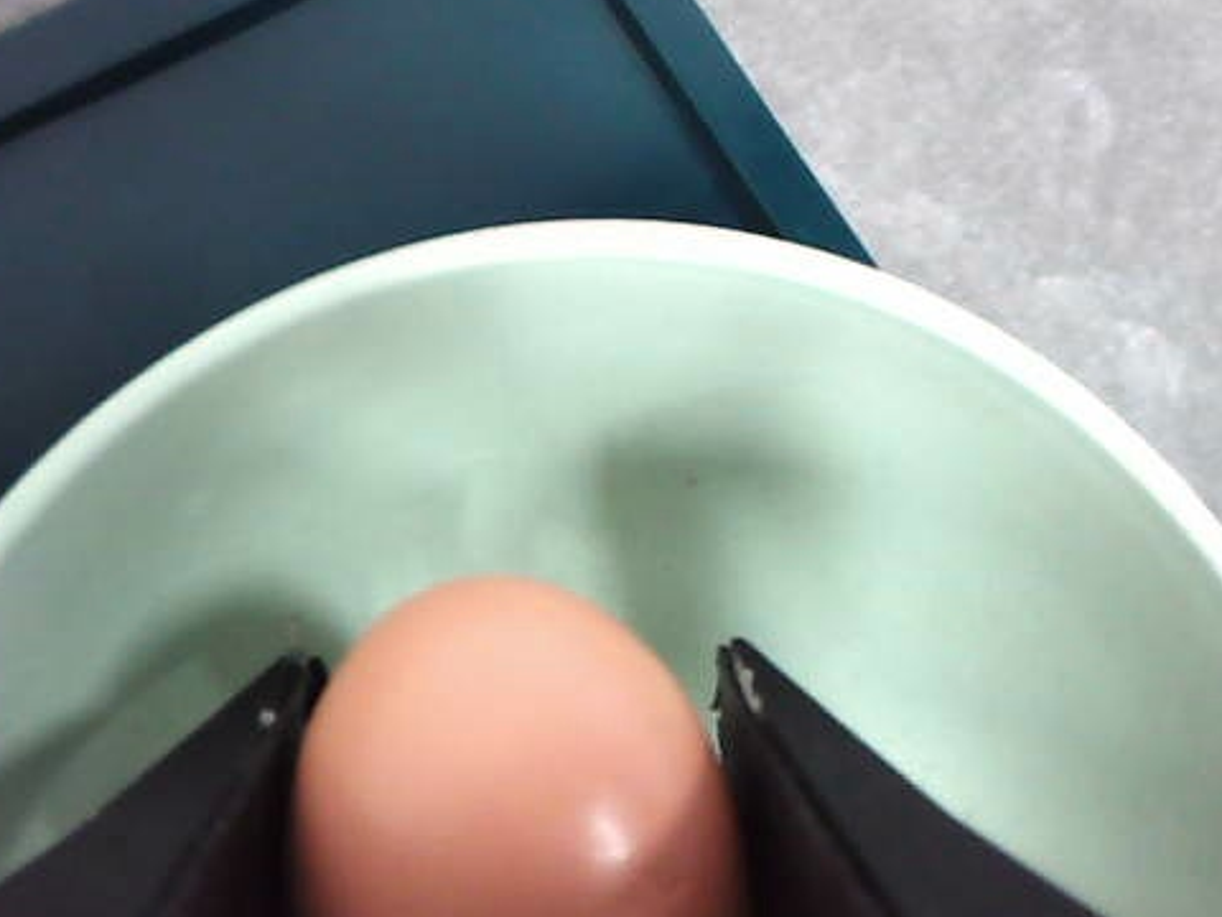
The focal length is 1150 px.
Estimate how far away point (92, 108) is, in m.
0.163
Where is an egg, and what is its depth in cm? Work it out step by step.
Pixel: (512, 826)
Edge pixels: (294, 798), (729, 798)
Size in the image = 729 - 294 = 435 px
Actual size ~ 3.8 cm
Distance from the camera = focal length * actual size / size in the image = 1150 * 3.8 / 435 = 10.0 cm
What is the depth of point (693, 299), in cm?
10.9
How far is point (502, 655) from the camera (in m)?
0.100
